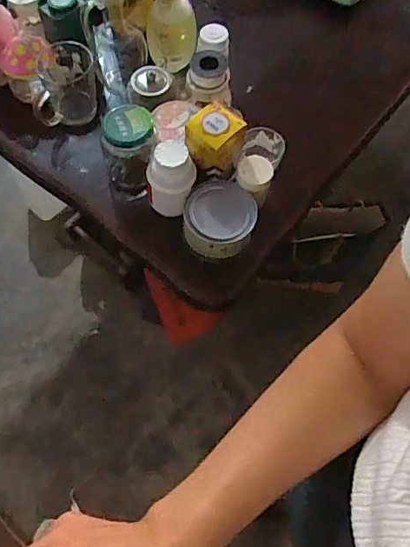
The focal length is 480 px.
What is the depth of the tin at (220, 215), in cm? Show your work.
Opposite edges: (219, 179), (219, 260)
Real size ≈ 11.4 cm
Size in pixels = 260 − 179 = 81 px
Depth = focal length × real size / size in pixels = 480 × 11.4 / 81 = 67.6 cm
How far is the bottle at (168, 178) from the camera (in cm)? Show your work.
Opposite edges: (167, 140), (175, 217)
Real size ≈ 11.0 cm
Size in pixels = √((175 − 167)² + (217 − 140)²) = 77 px
Depth = focal length × real size / size in pixels = 480 × 11.0 / 77 = 68.6 cm
